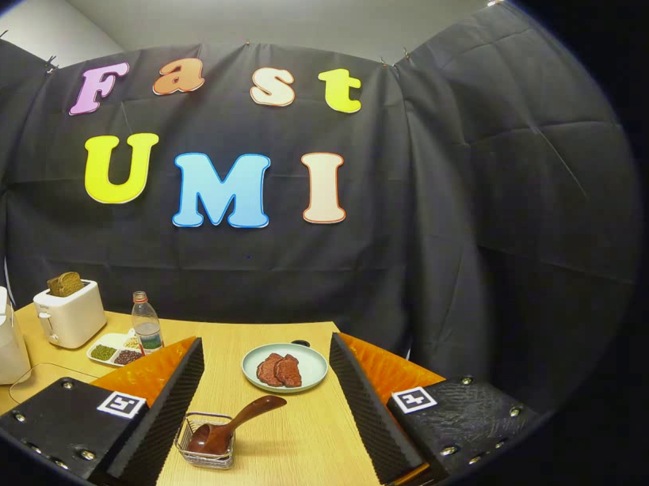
Guess how far point (187, 156) is from the lens. (Unit: cm) From the lens, point (187, 156) is about 78.9 cm away.
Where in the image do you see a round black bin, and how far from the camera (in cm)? I can't answer that: there isn't a round black bin in the photo.
Which of the wooden spoon or point (410, 317) is the shorter distance from the camera? Of the wooden spoon and point (410, 317), the shallower in depth is the wooden spoon.
Find the depth of point (342, 275). (Unit: cm) The depth at point (342, 275) is 97.5 cm.
